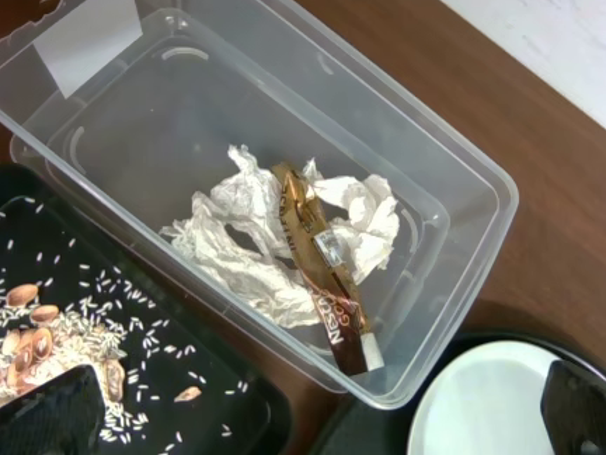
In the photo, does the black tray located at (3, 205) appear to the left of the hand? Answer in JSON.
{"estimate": true}
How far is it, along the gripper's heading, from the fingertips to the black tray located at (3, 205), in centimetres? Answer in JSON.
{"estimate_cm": 23.0}
